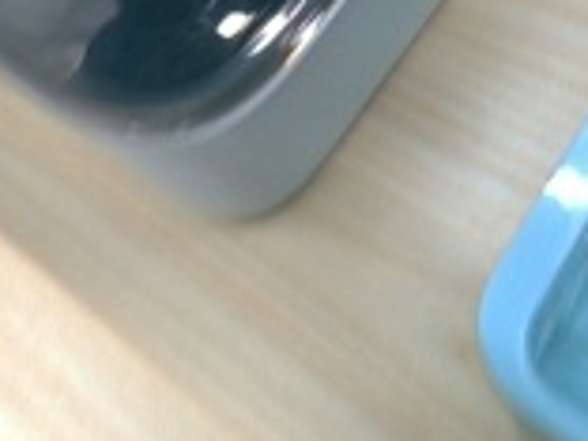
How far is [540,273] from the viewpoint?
158 mm

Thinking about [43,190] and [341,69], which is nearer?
[341,69]

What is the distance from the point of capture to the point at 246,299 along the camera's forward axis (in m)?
0.25

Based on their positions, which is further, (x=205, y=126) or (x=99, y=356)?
(x=99, y=356)

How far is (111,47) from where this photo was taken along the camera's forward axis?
20.1cm

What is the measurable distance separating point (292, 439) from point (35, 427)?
0.08 metres

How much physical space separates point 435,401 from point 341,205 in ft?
0.21

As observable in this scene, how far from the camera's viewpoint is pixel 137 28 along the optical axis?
7.94 inches

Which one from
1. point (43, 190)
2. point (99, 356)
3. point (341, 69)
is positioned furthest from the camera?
point (43, 190)

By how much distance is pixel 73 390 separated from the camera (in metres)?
0.25

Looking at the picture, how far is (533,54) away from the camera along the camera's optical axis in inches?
10.38

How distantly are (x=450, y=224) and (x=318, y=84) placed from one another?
2.44 inches

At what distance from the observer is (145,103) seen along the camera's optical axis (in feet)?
0.62

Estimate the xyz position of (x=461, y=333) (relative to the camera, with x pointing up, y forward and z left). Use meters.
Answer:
(-0.031, 0.240, -0.047)

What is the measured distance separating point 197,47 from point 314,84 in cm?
3.9

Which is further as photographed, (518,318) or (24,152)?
(24,152)

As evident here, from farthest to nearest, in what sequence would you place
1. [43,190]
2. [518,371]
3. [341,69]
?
[43,190] → [341,69] → [518,371]

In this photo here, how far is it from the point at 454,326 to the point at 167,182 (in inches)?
3.57

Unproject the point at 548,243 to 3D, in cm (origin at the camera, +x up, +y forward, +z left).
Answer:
(-0.4, 15.9, -4.7)

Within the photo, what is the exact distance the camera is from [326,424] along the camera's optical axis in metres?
0.24

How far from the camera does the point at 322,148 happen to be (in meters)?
0.25

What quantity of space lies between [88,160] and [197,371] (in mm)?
83

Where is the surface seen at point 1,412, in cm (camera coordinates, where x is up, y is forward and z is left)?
(-5.9, 25.4, 9.1)
